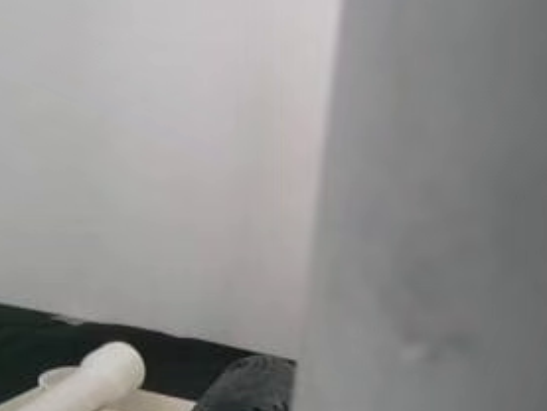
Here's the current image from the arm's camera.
Input: What's the distance to pixel (68, 127) from the camera position? Measure in centimeters. Return JSON.
Output: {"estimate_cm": 90.9}
Input: How far from the camera would you say pixel (198, 68) is? Measure in centimeters. Return JSON.
Output: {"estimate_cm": 85.9}
Input: how far between pixel (133, 46) and pixel (198, 68)
Measure in centimeters. Return JSON.
Output: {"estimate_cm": 7.0}
Input: Depth of pixel (340, 336) from the viewer? Measure in centimeters. Return JSON.
Output: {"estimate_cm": 5.9}
Input: How far would I have to move to get from pixel (340, 336) to pixel (0, 62) in a straight line? Measure in centimeters. Return JSON.
Output: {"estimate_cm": 90.3}
Input: Which object, pixel (516, 305) or pixel (0, 62), has more distance to the camera? Return JSON.
Output: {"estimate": "pixel (0, 62)"}
Input: Is it pixel (344, 344) or pixel (133, 46) that's farther from the camera? Return JSON.
Output: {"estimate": "pixel (133, 46)"}
